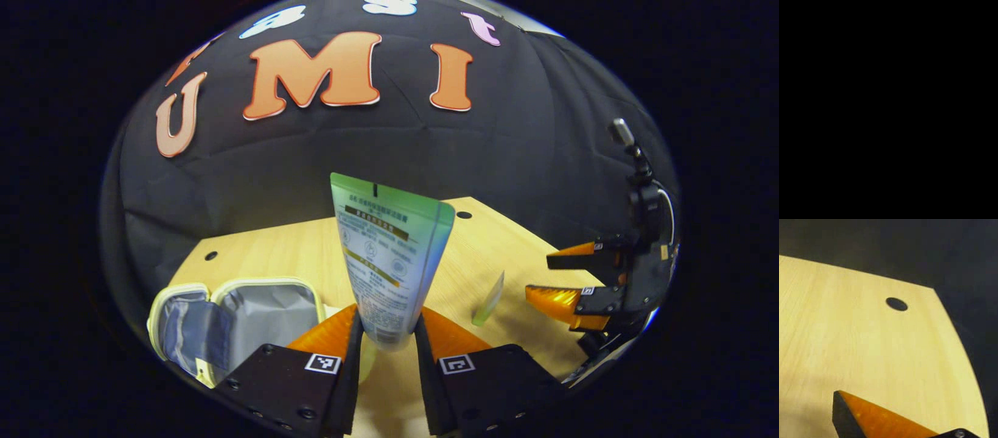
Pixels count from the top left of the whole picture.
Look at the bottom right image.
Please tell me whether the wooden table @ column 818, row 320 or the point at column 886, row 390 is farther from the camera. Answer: That's the wooden table @ column 818, row 320.
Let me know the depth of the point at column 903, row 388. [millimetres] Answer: Around 355 mm.
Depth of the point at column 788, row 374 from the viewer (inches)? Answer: About 11.6 in.
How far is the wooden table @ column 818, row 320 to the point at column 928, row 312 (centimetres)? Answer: roughly 27.0 cm
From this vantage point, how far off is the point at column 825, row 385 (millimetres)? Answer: That's 307 mm.
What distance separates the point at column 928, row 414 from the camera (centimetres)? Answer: 33.3 cm, roughly.
